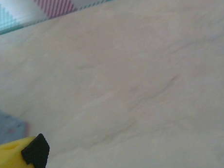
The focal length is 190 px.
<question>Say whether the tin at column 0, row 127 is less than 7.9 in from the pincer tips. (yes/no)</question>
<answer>no</answer>
